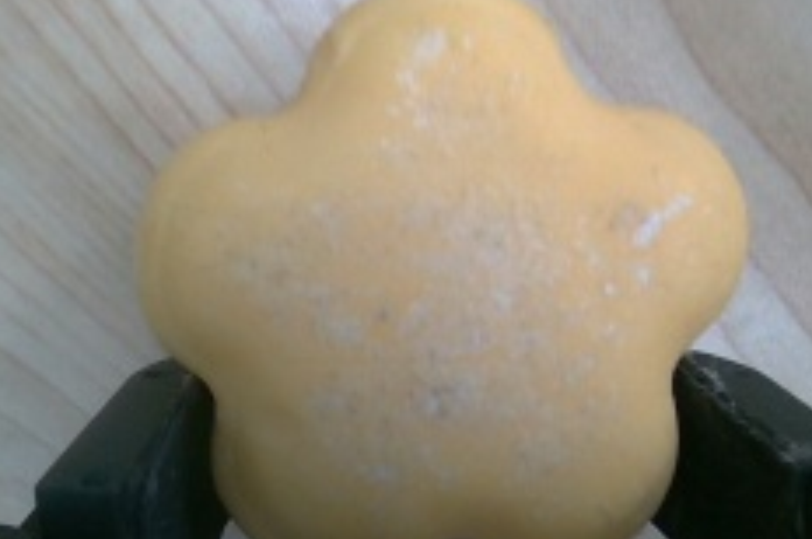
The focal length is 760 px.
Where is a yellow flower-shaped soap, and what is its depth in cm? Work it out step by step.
Position in the image: (442, 250)
Endpoints: (205, 138), (669, 476)
Span in the image = sqrt((669 - 205)^2 + (476 - 138)^2) = 574 px
Real span ≈ 5.6 cm
Distance = focal length * real span / span in the image = 760 * 5.6 / 574 = 7.4 cm
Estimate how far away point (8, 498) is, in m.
0.106
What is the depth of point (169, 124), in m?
0.101
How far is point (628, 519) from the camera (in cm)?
7.7
